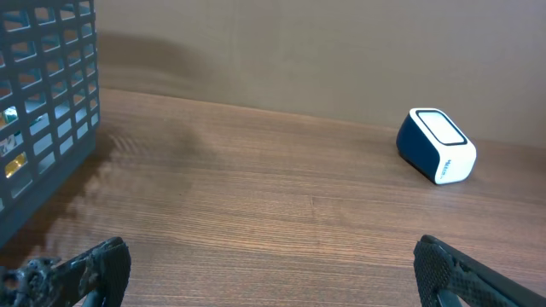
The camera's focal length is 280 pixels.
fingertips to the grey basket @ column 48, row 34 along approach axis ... 8.0 in
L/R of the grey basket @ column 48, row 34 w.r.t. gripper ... Left
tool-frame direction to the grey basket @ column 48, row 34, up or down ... Up
